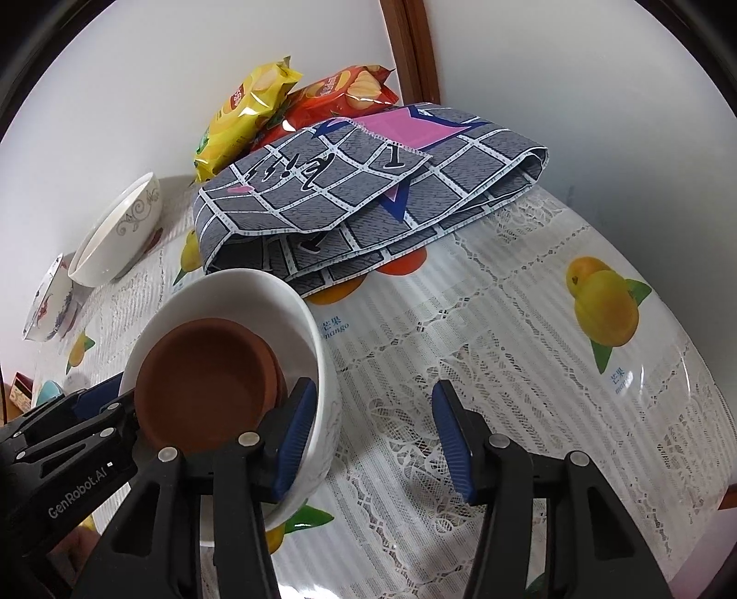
closer to viewer point x=437, y=100 vs point x=422, y=143 = Point x=422, y=143
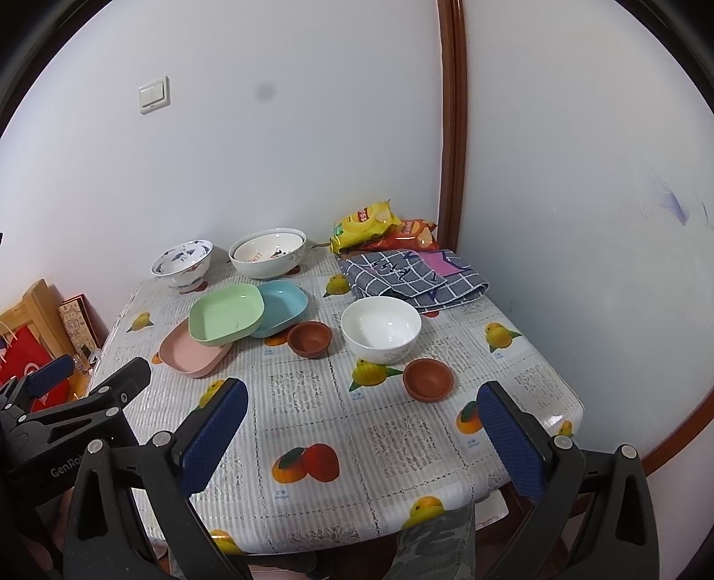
closer to viewer point x=285, y=179 vs point x=310, y=439 = Point x=310, y=439
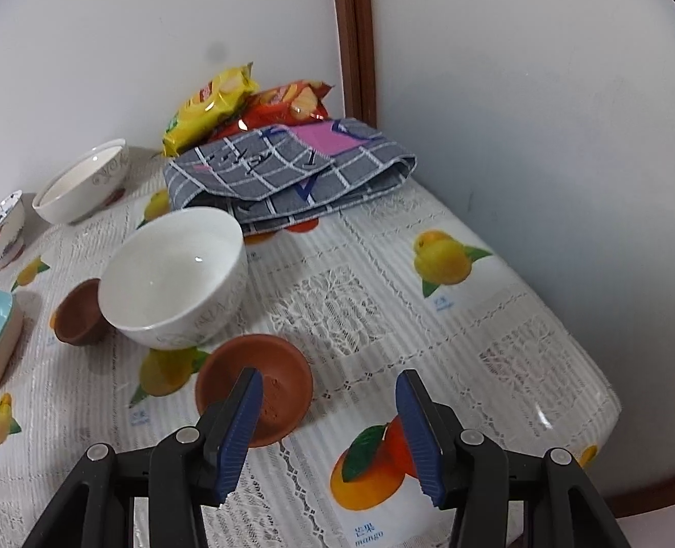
closer to viewer point x=270, y=355 vs point x=166, y=212 = Point x=270, y=355
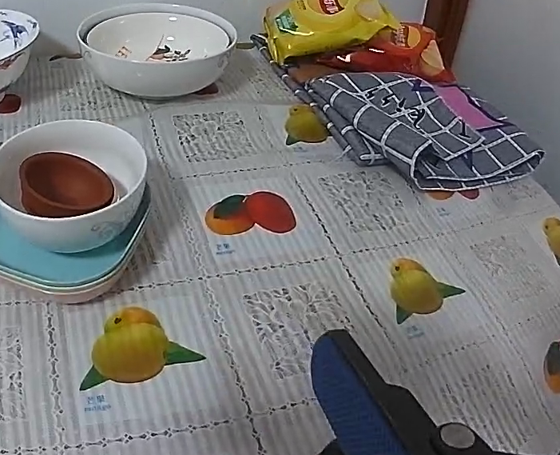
closer to viewer point x=450, y=145 vs point x=10, y=132 = Point x=10, y=132
